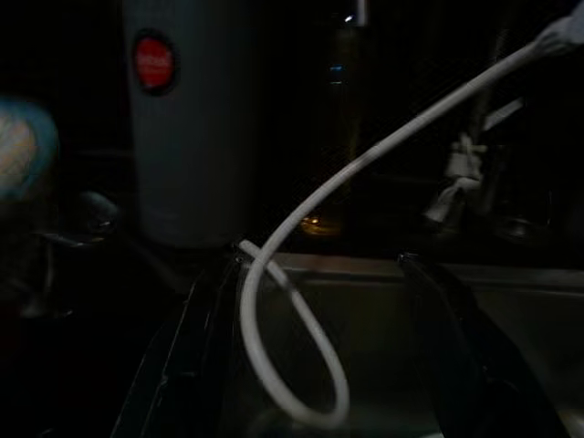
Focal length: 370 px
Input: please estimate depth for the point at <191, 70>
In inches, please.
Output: 11 in
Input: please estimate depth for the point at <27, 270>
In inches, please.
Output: 11 in
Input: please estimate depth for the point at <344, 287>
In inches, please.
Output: 15 in
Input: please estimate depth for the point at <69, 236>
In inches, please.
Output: 13 in
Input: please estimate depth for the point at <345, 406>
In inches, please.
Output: 11 in
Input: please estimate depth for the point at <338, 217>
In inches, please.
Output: 16 in
